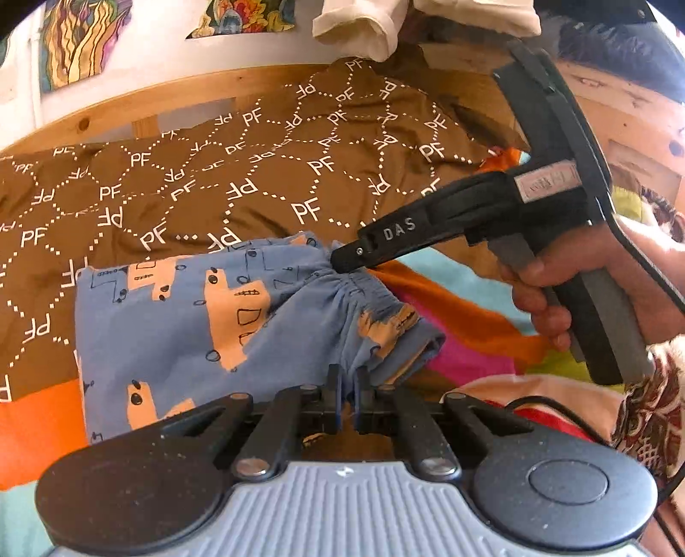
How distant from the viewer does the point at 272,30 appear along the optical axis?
1.562ft

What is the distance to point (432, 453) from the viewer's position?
63mm

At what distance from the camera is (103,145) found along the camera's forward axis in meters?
0.339

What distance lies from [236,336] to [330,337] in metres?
0.054

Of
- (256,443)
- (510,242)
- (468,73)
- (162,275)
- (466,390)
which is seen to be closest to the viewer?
(256,443)

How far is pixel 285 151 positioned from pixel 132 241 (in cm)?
20.9

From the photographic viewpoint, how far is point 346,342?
0.554 feet

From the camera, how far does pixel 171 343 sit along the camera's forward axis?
0.526 feet

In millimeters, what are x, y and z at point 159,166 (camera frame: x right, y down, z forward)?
(-270, -188, 369)

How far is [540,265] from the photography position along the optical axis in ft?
0.448

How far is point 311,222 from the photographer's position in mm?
311

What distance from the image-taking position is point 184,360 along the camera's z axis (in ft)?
0.526

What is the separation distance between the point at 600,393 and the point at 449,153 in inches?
12.45

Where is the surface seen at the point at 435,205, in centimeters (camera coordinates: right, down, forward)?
(3.9, -4.1, 13.4)

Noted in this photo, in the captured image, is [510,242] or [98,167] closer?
[510,242]

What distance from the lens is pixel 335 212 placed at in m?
0.328

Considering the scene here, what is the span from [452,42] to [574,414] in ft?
2.276

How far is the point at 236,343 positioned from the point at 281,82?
545mm

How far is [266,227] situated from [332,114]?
252 mm

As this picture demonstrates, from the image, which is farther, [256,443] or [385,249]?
[385,249]

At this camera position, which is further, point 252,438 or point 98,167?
point 98,167

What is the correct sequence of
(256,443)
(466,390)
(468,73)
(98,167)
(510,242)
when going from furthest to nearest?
1. (468,73)
2. (98,167)
3. (466,390)
4. (510,242)
5. (256,443)

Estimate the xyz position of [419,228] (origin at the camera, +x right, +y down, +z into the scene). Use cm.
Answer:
(3.3, -3.1, 14.1)
